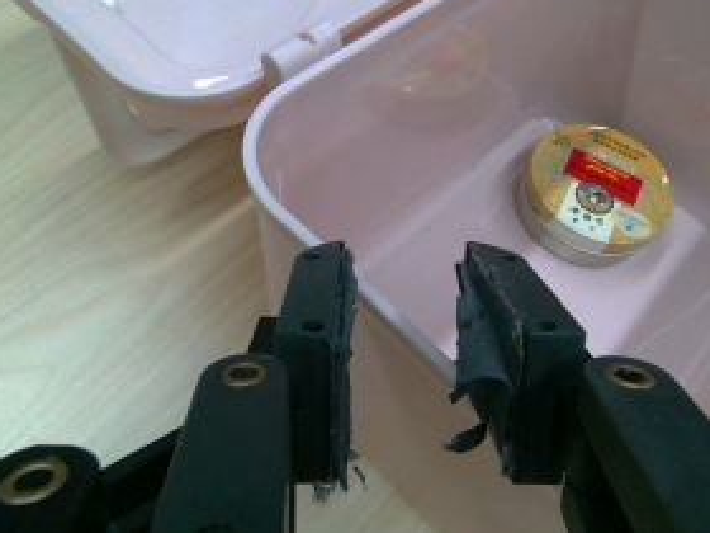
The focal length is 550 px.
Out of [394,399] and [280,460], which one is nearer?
[280,460]

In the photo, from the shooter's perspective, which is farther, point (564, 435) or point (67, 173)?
point (67, 173)

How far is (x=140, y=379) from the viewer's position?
22.0cm

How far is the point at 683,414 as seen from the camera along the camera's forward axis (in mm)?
63

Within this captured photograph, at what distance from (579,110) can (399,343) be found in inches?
9.79

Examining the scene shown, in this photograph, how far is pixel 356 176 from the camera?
0.193 metres

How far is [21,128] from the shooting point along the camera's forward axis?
271 mm

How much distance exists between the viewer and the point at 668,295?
0.855 ft

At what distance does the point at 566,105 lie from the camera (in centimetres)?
29.2

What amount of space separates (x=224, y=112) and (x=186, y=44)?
0.051m

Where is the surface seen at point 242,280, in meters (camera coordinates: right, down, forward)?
(-0.050, 0.006, 0.244)

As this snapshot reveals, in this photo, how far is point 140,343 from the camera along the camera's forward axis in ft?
0.743

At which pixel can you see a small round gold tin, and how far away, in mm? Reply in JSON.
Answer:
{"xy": [594, 191], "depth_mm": 254}

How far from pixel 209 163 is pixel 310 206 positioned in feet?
0.362

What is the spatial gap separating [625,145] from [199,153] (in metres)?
0.210

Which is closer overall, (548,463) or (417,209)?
(548,463)

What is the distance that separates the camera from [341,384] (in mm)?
78

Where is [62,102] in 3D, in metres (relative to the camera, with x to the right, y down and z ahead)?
(-0.150, -0.084, 0.280)
